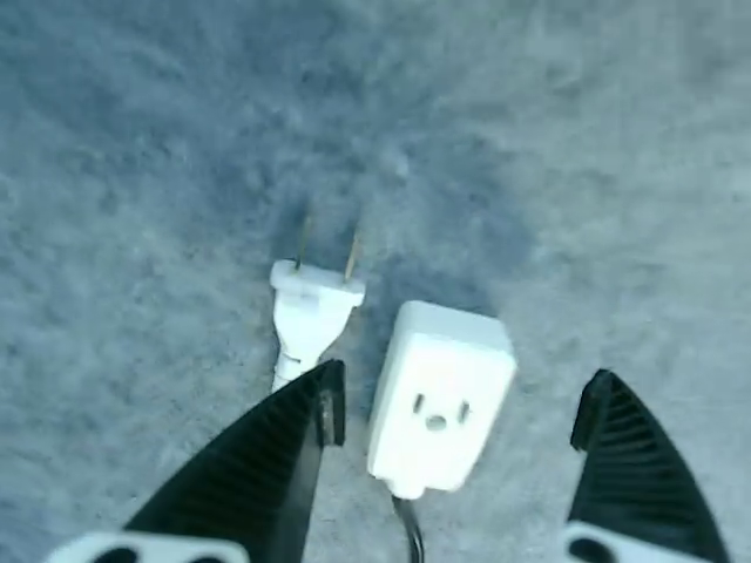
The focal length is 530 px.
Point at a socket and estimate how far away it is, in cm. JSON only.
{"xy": [440, 393], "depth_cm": 13.1}
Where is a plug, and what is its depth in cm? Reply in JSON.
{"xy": [312, 314], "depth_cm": 13.3}
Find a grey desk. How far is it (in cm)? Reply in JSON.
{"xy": [611, 142], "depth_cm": 13.3}
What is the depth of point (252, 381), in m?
0.15
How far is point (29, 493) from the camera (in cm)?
16.4
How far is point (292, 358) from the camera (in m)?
0.14
